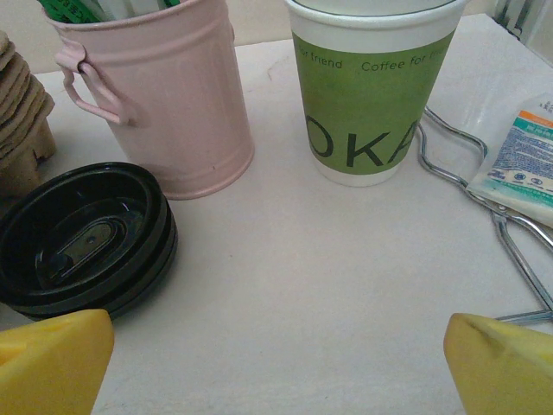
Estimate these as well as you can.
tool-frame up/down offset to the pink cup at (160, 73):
up: 0.056 meters
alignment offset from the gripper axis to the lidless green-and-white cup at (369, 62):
right: 0.040 meters; up: 0.062 meters
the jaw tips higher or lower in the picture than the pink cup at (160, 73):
lower
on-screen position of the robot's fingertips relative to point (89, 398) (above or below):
above
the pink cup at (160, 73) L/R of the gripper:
left
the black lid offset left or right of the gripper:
left: 0.104 meters
